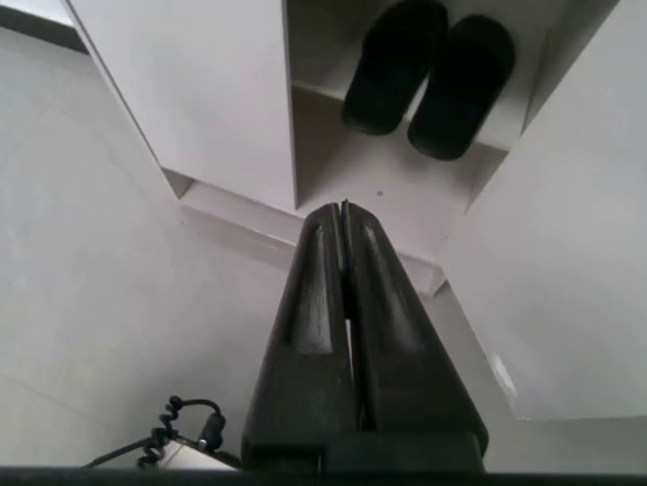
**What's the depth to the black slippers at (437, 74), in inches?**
It's about 23.2 inches away.

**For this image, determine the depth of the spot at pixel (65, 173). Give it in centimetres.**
About 99.1 centimetres.

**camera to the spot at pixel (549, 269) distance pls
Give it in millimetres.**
It's roughly 498 millimetres from the lens.

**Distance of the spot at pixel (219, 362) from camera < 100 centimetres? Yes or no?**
yes

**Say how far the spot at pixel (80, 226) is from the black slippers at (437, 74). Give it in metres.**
Roughly 0.790 metres.

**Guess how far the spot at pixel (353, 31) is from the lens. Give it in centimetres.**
Maybe 62.1 centimetres.

